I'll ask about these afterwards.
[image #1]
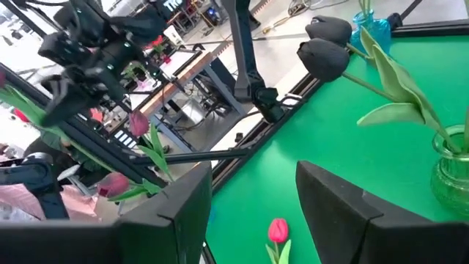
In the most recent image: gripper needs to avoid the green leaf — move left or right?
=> left
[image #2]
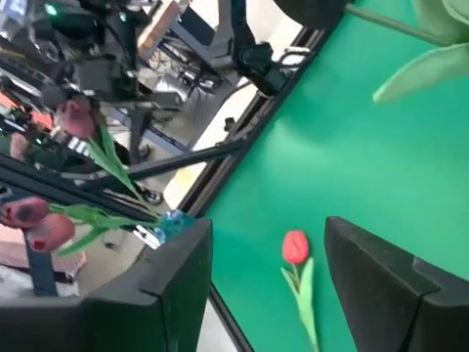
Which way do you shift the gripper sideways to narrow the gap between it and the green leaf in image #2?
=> right
